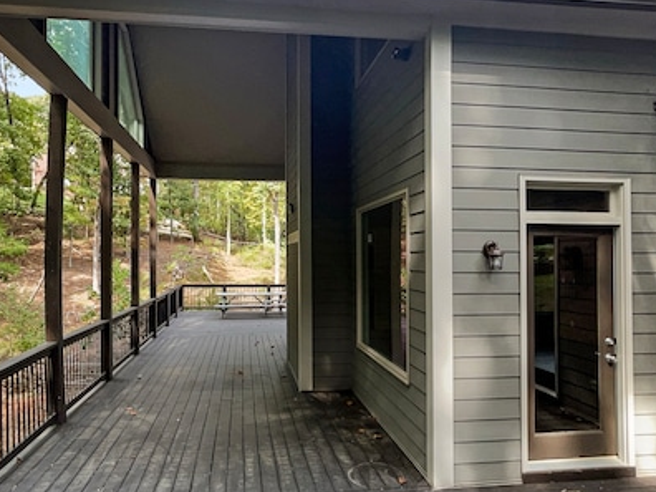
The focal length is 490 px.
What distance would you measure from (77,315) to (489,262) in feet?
48.5

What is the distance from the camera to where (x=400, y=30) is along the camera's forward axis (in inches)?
129

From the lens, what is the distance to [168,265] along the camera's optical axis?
21028mm

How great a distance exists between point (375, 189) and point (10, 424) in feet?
11.8

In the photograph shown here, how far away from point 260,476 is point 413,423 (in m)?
1.16

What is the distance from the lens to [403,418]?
398 centimetres

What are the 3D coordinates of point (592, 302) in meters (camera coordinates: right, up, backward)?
(1.94, -0.40, -3.71)

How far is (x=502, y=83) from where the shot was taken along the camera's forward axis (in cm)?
333

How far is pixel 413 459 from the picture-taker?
12.2ft

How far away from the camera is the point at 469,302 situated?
10.9 ft

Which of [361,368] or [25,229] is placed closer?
[361,368]

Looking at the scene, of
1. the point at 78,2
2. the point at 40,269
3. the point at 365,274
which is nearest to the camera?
the point at 78,2

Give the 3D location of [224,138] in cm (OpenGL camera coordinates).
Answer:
(-198, 206, -901)

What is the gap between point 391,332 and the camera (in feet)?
14.4

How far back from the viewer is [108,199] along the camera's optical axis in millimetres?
5908

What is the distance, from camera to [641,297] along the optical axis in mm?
3557

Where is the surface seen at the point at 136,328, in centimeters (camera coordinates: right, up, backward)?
(-301, -128, -764)

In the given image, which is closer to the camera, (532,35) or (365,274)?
(532,35)

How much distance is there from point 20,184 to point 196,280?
9.31m

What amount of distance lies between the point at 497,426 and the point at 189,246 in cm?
2275

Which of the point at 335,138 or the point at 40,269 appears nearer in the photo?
the point at 335,138

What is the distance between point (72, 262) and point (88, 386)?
1574 cm

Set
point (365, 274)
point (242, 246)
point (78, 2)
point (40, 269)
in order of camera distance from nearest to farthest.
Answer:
point (78, 2) → point (365, 274) → point (40, 269) → point (242, 246)
